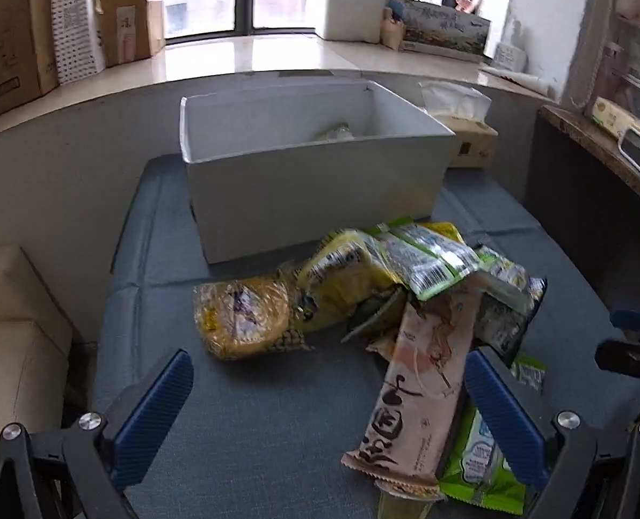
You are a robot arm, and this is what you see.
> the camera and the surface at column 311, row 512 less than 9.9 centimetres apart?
no
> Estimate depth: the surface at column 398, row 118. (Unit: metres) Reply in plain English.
The surface at column 398, row 118 sits 0.425 metres from the camera.
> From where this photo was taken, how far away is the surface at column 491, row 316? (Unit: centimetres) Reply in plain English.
The surface at column 491, row 316 sits 24.5 centimetres from the camera.
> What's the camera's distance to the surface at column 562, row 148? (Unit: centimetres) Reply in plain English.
Relative to the camera, the surface at column 562, row 148 sits at a depth of 70.9 centimetres.
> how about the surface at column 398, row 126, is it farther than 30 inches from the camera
no
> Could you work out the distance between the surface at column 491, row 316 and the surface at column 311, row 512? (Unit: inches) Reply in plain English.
The 3D distance between the surface at column 491, row 316 and the surface at column 311, row 512 comes to 8.1 inches.
